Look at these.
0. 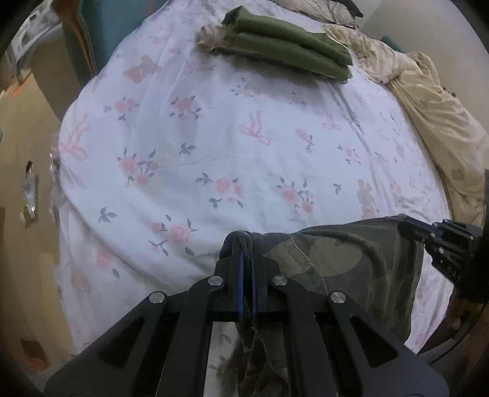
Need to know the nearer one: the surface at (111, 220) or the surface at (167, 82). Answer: The surface at (111, 220)
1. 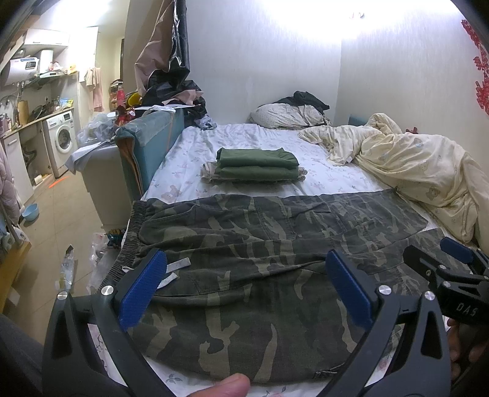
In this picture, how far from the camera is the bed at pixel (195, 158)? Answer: 30.0 in
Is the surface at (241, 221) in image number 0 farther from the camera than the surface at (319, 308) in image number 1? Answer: Nope
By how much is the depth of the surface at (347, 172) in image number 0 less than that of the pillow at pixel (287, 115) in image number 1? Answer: 46.6 in
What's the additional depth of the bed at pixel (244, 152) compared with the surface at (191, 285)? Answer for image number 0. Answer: 2.9 in
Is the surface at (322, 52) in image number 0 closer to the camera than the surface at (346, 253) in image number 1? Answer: Yep
